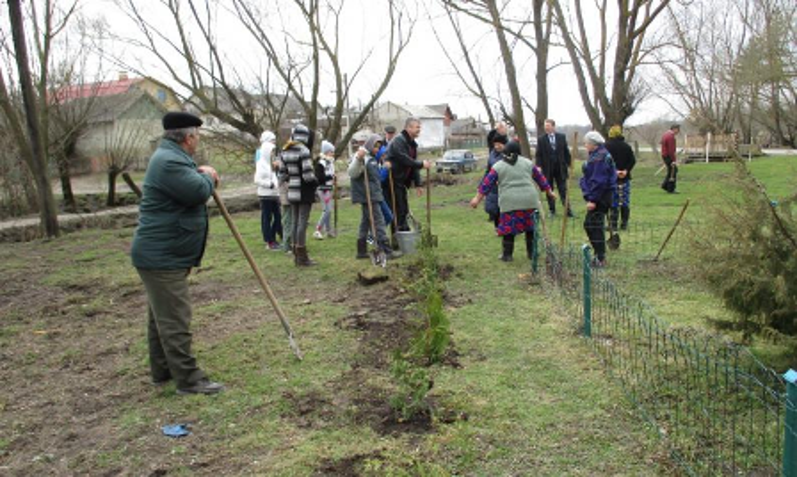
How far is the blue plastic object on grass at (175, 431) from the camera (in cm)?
402.3
